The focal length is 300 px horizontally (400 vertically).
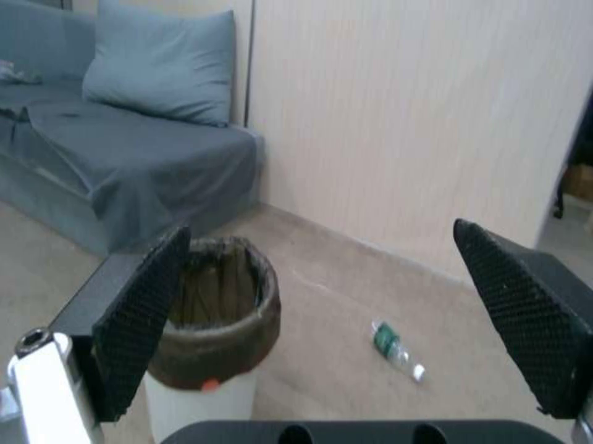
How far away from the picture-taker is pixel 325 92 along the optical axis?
134.9cm

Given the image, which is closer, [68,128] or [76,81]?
[68,128]

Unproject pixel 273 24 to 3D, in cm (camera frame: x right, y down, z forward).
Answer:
(-10.7, -68.3, 137.6)

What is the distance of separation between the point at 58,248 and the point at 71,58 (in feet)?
3.852

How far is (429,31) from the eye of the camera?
112.4cm

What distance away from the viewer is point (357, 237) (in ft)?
4.746

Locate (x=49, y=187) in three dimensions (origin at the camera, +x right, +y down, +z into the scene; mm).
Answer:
(-838, -92, 1017)

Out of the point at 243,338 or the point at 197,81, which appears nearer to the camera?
the point at 243,338

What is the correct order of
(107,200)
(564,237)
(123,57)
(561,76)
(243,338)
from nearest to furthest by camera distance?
1. (243,338)
2. (107,200)
3. (561,76)
4. (123,57)
5. (564,237)

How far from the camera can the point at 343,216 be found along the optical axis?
57.22 inches

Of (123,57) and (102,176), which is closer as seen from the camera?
(102,176)

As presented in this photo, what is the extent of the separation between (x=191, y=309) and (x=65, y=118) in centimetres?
83.3

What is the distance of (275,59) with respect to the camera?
1413 mm

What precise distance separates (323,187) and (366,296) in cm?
51.4

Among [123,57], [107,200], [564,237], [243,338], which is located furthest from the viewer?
[564,237]

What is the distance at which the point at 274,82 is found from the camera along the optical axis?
144.4 centimetres

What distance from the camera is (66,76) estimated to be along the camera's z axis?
1.718 m

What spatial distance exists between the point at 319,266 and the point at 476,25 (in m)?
0.863

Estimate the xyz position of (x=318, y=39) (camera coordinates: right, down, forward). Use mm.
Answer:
(91, -597, 1306)

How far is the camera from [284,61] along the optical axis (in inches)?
54.95

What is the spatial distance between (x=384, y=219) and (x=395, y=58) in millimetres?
511

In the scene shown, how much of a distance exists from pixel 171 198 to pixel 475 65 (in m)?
1.119

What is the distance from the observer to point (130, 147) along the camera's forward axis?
3.098 feet
